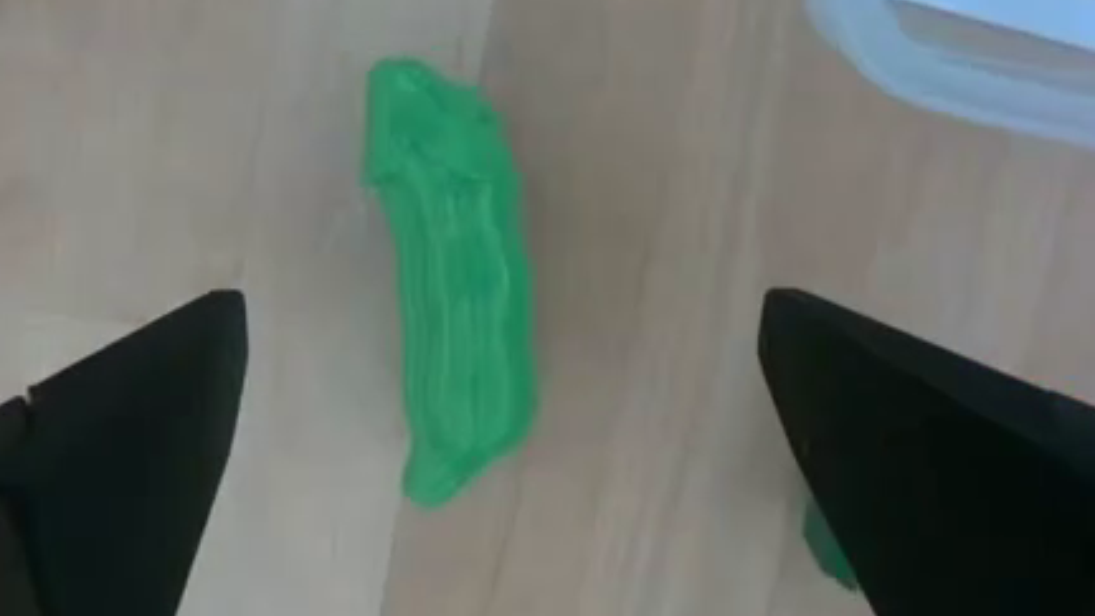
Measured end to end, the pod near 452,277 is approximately 9.4 centimeters.
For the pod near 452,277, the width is 2.9 centimeters.
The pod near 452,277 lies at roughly 18.0 centimeters from the camera.
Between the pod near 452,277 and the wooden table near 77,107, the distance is 9.4 centimeters.
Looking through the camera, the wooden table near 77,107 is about 18.7 centimeters away.
